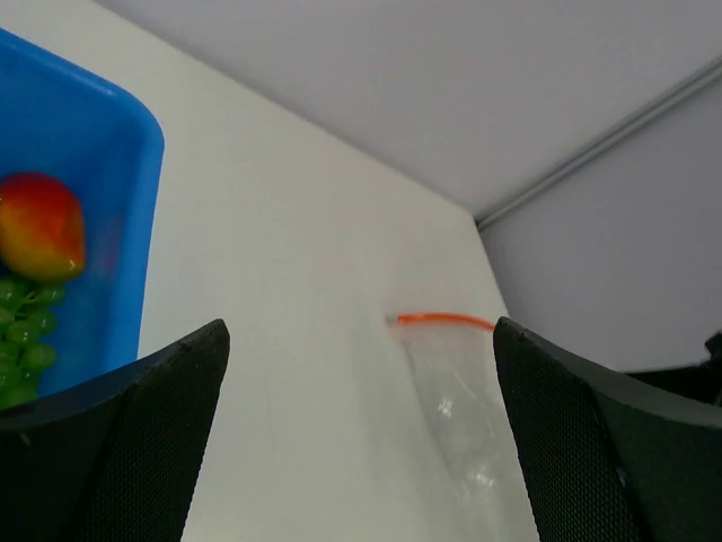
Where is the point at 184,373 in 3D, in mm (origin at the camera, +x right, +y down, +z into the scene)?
(-46, 27, 113)

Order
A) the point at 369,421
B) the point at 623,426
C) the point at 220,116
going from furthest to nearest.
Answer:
the point at 220,116 > the point at 369,421 > the point at 623,426

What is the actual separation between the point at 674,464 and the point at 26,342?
1.161ft

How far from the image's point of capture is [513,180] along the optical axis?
996 mm

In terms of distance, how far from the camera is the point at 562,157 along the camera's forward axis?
958 millimetres

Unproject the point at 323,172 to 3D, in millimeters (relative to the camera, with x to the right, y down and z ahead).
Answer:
(-63, -154, 696)

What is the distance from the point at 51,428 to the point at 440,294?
730 mm

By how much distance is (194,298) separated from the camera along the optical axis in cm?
42.9

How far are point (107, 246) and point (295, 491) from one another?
0.273 metres

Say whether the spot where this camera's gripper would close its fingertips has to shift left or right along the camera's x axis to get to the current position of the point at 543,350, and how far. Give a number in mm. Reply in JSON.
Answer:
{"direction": "right", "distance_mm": 47}

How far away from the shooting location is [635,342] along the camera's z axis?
81.5 centimetres

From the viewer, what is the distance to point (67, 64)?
0.312 meters

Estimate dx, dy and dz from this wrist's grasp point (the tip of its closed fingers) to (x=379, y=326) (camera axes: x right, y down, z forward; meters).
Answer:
(0.025, 0.062, 0.462)

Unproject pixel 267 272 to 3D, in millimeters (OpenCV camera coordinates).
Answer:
(-111, 4, 513)

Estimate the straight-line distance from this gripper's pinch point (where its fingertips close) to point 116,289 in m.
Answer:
0.185

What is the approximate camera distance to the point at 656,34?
0.733 metres

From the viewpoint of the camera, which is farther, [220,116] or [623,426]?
[220,116]

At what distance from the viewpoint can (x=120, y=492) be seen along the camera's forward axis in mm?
84

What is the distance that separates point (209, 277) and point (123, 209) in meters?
0.161

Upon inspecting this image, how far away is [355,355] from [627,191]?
2.284 ft

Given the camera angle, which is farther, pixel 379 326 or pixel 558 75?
pixel 558 75

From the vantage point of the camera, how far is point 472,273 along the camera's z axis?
2.980 ft

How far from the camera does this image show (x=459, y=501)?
558 mm

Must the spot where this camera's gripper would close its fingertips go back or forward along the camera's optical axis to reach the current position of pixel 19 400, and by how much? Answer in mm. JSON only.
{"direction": "forward", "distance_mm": 119}

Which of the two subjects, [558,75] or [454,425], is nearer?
[454,425]

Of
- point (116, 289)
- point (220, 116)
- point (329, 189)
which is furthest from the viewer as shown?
point (329, 189)

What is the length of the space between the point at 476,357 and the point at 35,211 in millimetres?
644
